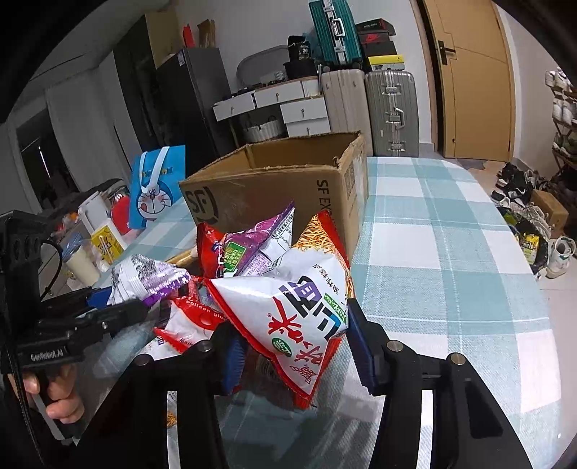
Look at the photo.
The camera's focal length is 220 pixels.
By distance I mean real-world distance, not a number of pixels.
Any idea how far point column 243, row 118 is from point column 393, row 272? 216.5 cm
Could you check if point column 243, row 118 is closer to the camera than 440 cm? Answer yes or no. yes
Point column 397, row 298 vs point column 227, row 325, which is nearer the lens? point column 227, row 325
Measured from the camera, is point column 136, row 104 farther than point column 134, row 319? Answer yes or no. yes
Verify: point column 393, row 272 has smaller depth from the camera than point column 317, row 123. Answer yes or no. yes
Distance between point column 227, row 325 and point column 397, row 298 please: 14.5 cm
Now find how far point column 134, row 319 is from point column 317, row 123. 169.4 cm
